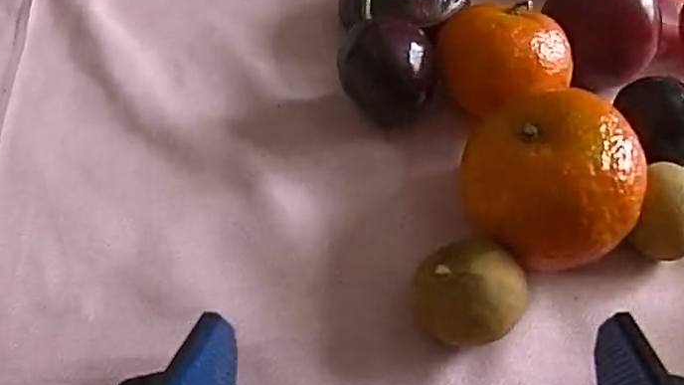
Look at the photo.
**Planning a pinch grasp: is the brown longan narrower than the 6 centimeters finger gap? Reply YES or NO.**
YES

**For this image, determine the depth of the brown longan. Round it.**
13 centimeters

